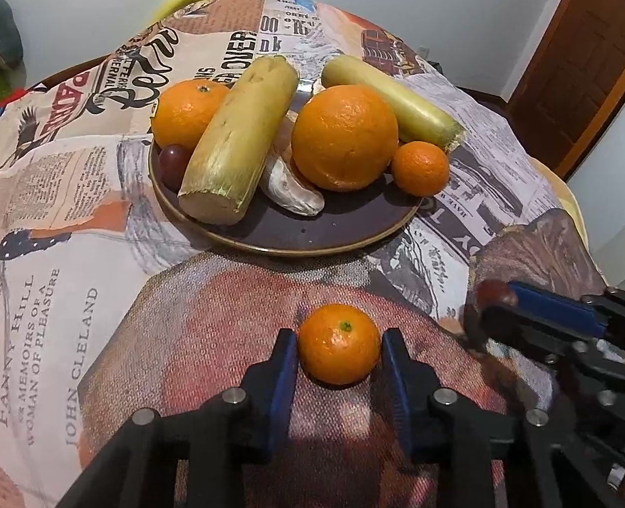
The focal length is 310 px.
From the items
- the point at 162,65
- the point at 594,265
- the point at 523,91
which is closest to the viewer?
the point at 594,265

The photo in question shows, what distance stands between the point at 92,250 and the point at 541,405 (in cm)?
25.5

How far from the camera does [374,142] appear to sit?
15.7 cm

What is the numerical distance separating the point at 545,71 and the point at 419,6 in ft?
3.286

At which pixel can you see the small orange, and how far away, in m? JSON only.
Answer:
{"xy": [339, 350], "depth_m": 0.108}

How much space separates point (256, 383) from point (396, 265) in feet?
0.345

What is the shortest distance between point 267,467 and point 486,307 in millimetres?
113

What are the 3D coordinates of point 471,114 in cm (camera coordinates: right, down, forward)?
(19.2, -17.4, 31.8)

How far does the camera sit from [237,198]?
0.447ft

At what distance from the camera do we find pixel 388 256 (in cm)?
16.8

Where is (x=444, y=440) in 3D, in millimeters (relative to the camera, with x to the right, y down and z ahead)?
(31, 46, 60)

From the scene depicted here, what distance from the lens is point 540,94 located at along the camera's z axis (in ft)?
4.778

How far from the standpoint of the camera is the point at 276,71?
155 mm

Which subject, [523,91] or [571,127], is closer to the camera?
[571,127]

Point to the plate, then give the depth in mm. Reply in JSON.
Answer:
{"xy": [290, 233], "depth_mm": 169}

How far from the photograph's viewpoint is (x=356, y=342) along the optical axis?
0.359 feet

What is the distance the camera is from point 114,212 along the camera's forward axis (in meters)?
0.159

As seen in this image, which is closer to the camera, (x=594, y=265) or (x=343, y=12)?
(x=594, y=265)

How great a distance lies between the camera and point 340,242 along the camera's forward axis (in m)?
0.160

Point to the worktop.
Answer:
(64, 237)
